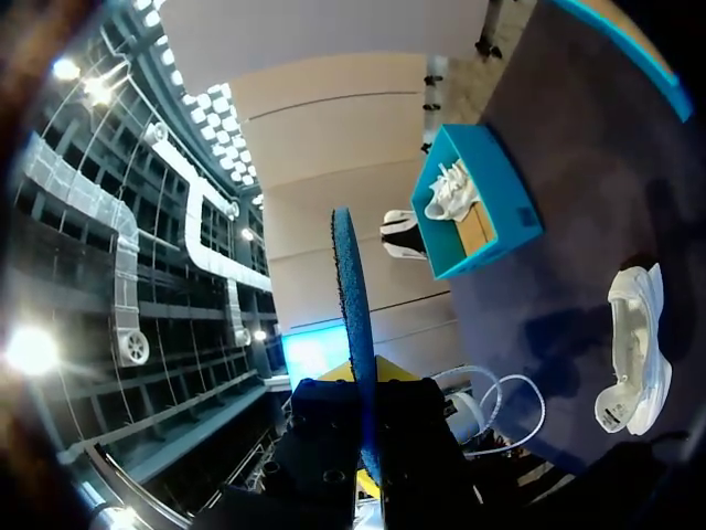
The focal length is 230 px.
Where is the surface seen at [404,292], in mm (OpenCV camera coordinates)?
(324, 186, 2107)

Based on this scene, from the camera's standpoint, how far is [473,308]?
2.542ft

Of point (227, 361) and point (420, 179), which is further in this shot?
point (227, 361)

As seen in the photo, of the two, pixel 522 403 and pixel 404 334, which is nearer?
pixel 522 403

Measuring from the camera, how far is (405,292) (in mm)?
2107

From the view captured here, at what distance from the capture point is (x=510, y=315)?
56.4 centimetres

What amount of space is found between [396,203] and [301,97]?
1380 millimetres

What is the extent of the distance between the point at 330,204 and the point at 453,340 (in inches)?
69.50

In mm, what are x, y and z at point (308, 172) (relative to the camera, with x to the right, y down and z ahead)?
(-626, -1021, 2196)

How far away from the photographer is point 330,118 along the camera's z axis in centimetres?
179.0

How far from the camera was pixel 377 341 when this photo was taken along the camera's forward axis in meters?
2.00

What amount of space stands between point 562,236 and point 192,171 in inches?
237.38

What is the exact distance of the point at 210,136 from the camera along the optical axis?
4026 mm

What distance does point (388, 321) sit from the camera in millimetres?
2043

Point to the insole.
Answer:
(348,320)

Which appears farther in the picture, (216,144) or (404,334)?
(216,144)

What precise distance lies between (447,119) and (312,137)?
4.226 feet

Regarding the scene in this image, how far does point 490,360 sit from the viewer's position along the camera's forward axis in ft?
2.29
